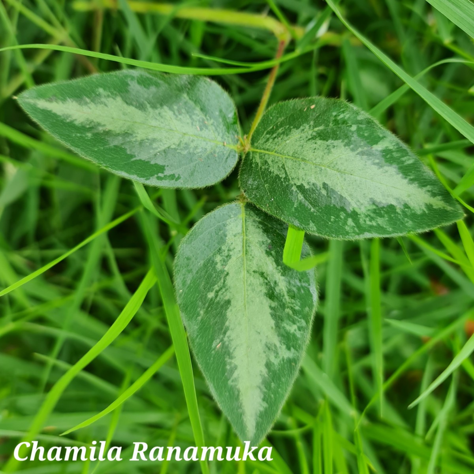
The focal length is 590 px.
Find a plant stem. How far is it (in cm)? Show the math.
Position in the image: (265, 94)
Opposite edges: (244, 151), (284, 40)
Size in the image = √((284 − 244)² + (151 − 40)²) = 118 px
Real size ≈ 3.3 cm
Distance from the camera = focal length × real size ÷ size in the image = 590 × 3.3 ÷ 118 = 16.5 cm
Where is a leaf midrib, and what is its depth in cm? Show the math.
Position in the image: (246, 311)
Opposite edges: (242, 203), (246, 428)
Size in the image = √((246 − 242)² + (428 − 203)²) = 225 px
Real size ≈ 5.3 cm
Distance from the camera = focal length × real size ÷ size in the image = 590 × 5.3 ÷ 225 = 13.9 cm
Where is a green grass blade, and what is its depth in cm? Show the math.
Position in the image: (376, 318)
Opposite edges: (374, 238), (380, 414)
Size in the image = √((380 − 374)² + (414 − 238)²) = 176 px
Real size ≈ 5.3 cm
Distance from the camera = focal length × real size ÷ size in the image = 590 × 5.3 ÷ 176 = 17.8 cm
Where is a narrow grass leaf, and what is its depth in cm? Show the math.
Position in the image: (128, 390)
Opposite edges: (61, 435), (173, 351)
Size in the image = √((173 − 61)² + (435 − 351)²) = 140 px
Real size ≈ 3.8 cm
Distance from the camera = focal length × real size ÷ size in the image = 590 × 3.8 ÷ 140 = 16.0 cm
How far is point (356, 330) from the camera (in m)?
0.202
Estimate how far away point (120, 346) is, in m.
0.198
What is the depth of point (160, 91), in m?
0.141
